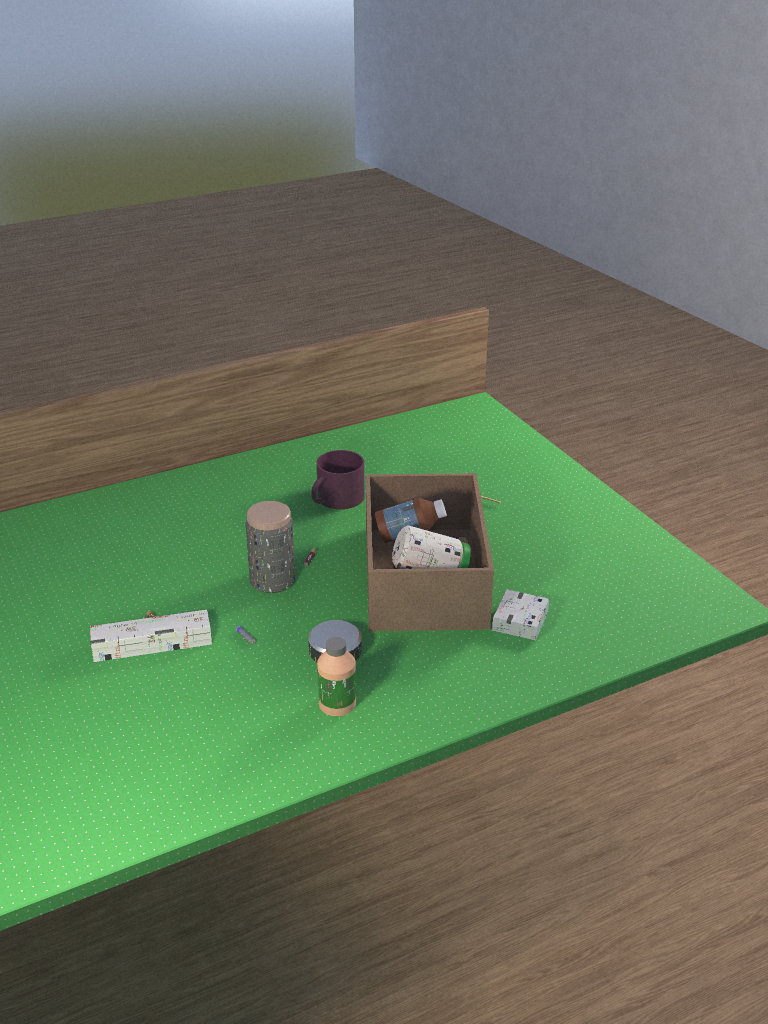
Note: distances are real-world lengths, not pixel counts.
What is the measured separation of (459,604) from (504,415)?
0.759 metres

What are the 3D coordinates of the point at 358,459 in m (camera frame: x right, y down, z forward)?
(-0.049, -0.101, 2.261)

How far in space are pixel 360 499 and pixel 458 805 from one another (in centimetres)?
84.1

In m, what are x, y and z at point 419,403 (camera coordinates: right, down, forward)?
(0.079, -0.241, 2.605)

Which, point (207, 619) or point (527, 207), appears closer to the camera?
point (207, 619)

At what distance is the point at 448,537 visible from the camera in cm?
195.3

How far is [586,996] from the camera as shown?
7.432 feet

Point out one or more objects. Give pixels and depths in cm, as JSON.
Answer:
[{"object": "box", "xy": [150, 635], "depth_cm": 185.9}, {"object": "jar", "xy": [270, 546], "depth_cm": 195.6}]

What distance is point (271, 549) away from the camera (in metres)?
1.959

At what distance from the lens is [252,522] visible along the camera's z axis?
1944 millimetres

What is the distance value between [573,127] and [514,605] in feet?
12.789

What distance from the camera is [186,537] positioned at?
2157 mm

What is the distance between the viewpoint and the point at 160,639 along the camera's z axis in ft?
6.129

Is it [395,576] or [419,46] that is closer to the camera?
[395,576]

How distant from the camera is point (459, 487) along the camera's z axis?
212.7 centimetres

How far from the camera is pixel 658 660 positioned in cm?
186.8

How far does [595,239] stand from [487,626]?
12.565 feet

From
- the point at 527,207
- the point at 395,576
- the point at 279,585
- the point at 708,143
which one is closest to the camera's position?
the point at 395,576
